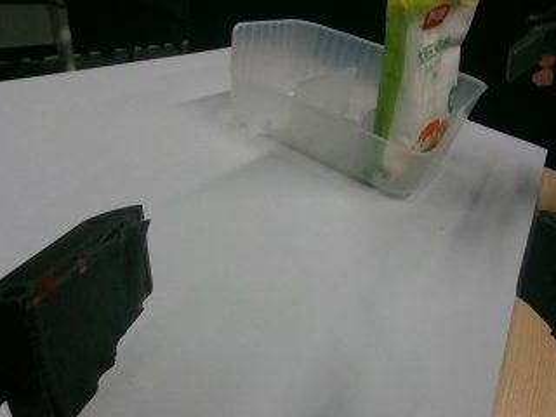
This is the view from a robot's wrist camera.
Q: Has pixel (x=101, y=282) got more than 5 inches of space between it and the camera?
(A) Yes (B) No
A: B
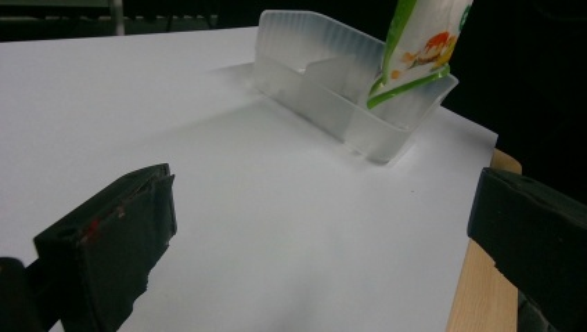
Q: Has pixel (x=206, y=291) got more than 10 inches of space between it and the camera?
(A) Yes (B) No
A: B
